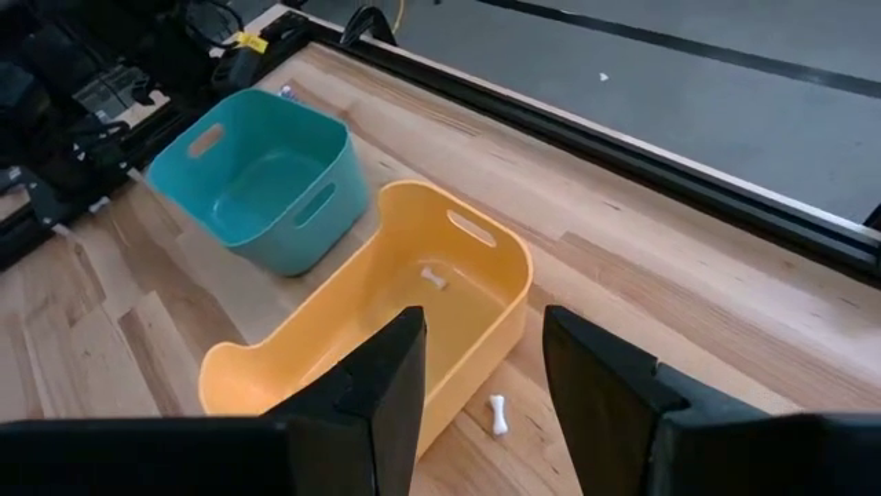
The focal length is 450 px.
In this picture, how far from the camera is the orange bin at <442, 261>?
14.5 inches

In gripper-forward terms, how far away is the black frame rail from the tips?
6.8 inches

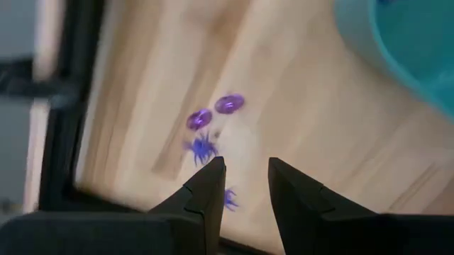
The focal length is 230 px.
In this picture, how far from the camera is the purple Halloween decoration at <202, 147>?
8.1 inches

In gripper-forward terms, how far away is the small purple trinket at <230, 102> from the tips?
3.4 inches

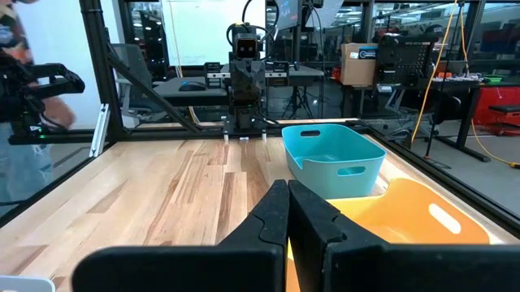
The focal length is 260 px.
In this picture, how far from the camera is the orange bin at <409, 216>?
13.4 inches

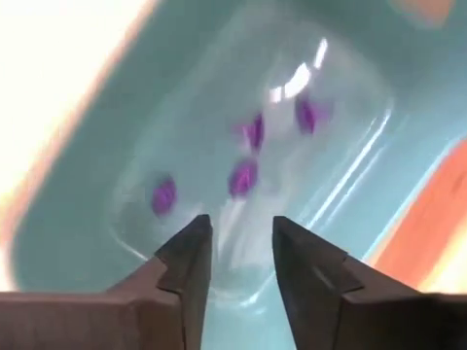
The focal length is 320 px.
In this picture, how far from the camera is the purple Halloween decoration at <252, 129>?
7.3 inches

